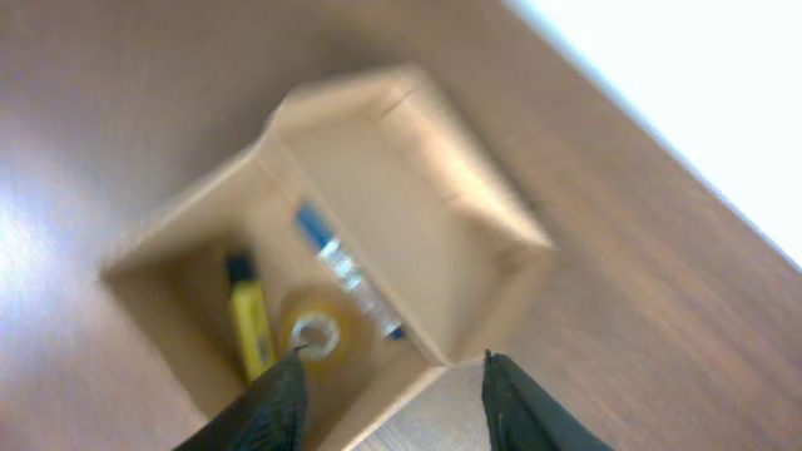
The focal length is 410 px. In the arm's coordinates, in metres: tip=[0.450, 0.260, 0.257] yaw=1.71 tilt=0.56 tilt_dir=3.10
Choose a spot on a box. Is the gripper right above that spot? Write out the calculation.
Box: at (366, 150)
Where the gripper would land: (364, 299)
Offset right in the picture ≈ -0.002 m
Offset up in the picture ≈ 0.120 m
Picture right, in the arm's axes = (cos(yaw), sin(yaw)) = (cos(1.71), sin(1.71)) = (-0.139, 0.990)
Picture up, in the arm's axes = (-sin(yaw), cos(yaw)) = (-0.990, -0.139)
Move = offset right × picture right + offset up × picture up = -0.002 × (-0.139, 0.990) + 0.120 × (-0.990, -0.139) = (-0.119, -0.019) m
New position = tip + move = (0.450, 0.260) + (-0.119, -0.019) = (0.331, 0.241) m
Length of the move = √((-0.119)² + (-0.019)²) = 0.121 m
Lined up (within 0.02 m)? 0.121 ≥ 0.02, so no
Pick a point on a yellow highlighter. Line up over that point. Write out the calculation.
Yellow highlighter: at (248, 312)
Where the gripper would land: (364, 299)
Offset right in the picture ≈ -0.096 m
Offset up in the picture ≈ -0.010 m
Picture right, in the arm's axes = (cos(yaw), sin(yaw)) = (cos(1.71), sin(1.71)) = (-0.139, 0.990)
Picture up, in the arm's axes = (-sin(yaw), cos(yaw)) = (-0.990, -0.139)
Move = offset right × picture right + offset up × picture up = -0.096 × (-0.139, 0.990) + (-0.010) × (-0.990, -0.139) = (0.023, -0.094) m
New position = tip + move = (0.450, 0.260) + (0.023, -0.094) = (0.473, 0.166) m
Length of the move = √(0.023² + (-0.094)²) = 0.097 m
Already lined up (within 0.02 m)? 0.097 ≥ 0.02, so no
